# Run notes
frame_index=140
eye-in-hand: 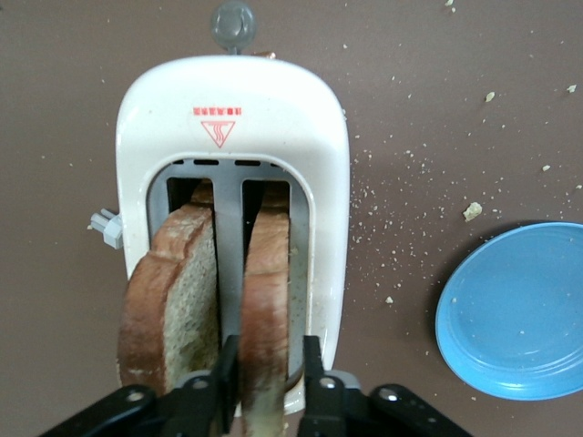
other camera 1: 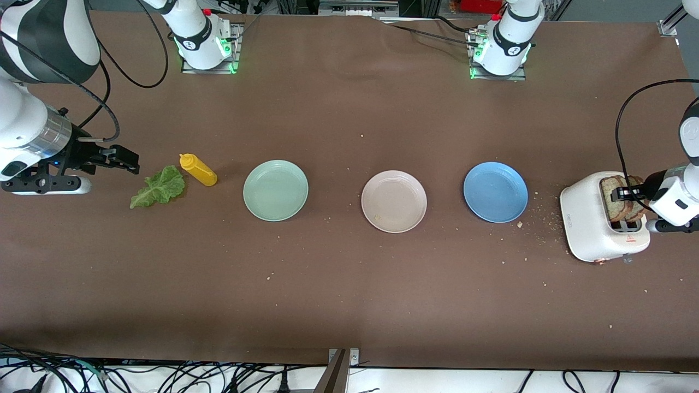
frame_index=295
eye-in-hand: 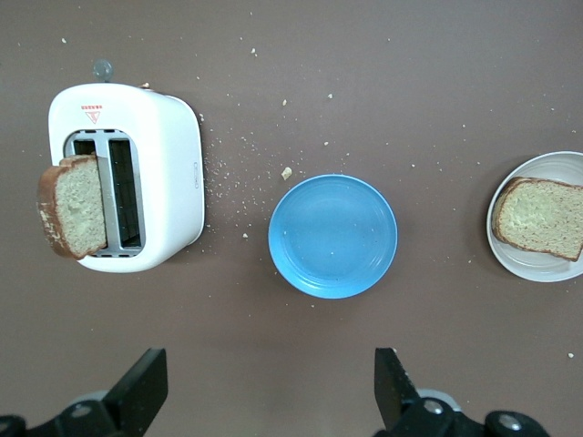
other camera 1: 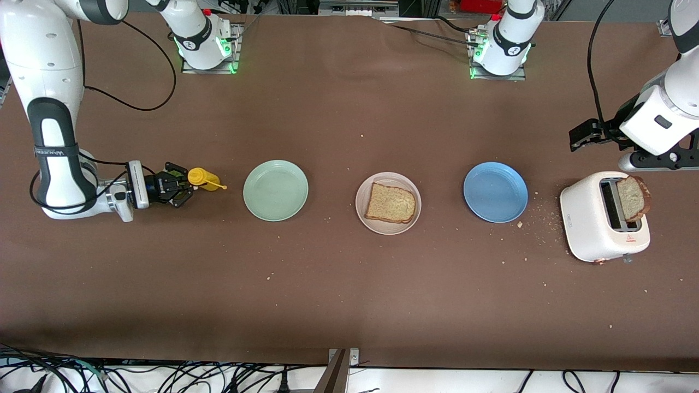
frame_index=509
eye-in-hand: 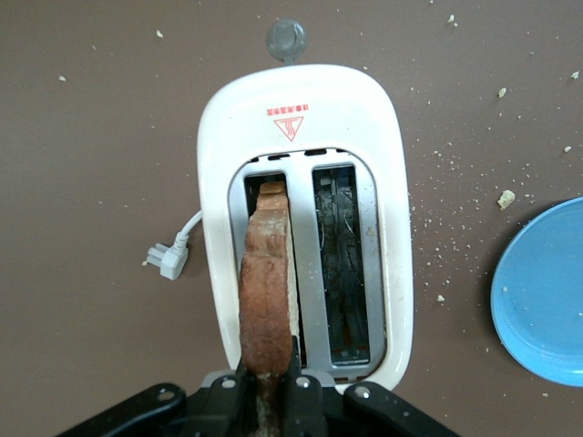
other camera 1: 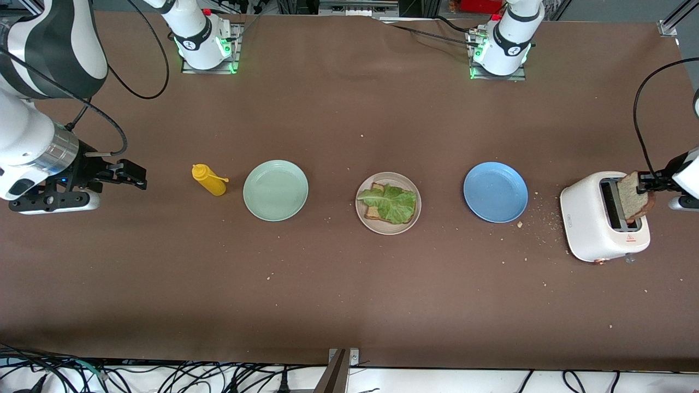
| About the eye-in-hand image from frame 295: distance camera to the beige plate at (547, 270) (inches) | 21.7 |
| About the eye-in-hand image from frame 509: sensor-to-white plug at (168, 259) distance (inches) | 14.3 |
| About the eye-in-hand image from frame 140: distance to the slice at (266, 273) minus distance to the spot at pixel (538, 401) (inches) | -10.2 |
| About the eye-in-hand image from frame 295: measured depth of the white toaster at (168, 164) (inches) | 16.6 |
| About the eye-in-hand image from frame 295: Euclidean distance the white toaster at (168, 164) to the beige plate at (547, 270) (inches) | 23.0 |
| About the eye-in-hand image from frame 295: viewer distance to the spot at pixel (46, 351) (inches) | 25.3 |
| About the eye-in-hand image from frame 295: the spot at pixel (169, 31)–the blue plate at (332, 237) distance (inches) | 15.5 |
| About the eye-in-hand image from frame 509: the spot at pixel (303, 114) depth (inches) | 7.9 |
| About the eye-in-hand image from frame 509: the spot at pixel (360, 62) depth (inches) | 13.7 |
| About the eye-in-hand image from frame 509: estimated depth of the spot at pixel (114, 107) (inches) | 14.4 |
